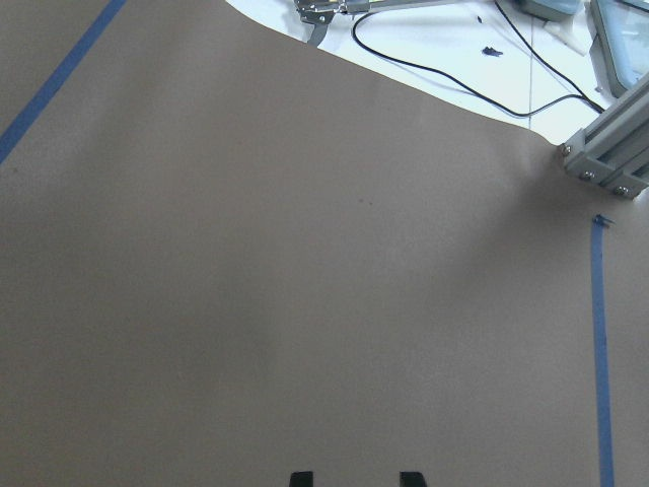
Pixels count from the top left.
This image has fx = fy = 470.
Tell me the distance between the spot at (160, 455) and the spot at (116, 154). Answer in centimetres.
Around 17.6cm
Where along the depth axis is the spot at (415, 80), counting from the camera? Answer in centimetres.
Around 55.8cm
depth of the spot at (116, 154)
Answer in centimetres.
Around 28.9cm
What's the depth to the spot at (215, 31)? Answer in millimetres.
Around 357mm
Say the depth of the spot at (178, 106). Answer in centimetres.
Around 31.8cm
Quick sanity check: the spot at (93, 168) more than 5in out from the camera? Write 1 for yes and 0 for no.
1
